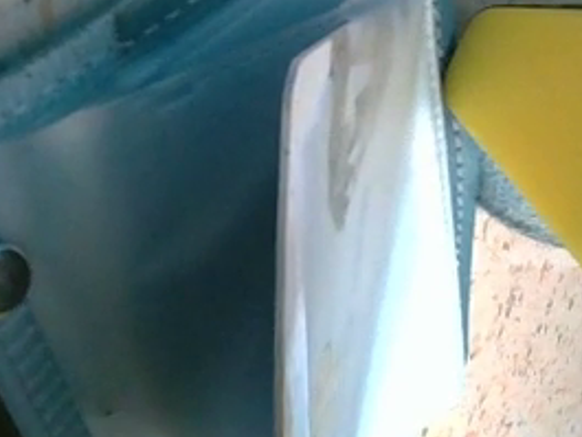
Report the depth value at the spot at (135,159). (Unit: meters) Return JSON. Answer: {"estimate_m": 0.086}
Distance between the spot at (64,378) and the spot at (58,104) please
(Unit: meters) Return JSON. Answer: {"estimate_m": 0.029}
Give me the range from the camera to the spot at (29,376). (Unit: meters) Return JSON. Answer: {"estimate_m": 0.085}
Distance of the spot at (49,80) from camera < 0.045 m? Return JSON. Answer: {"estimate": false}
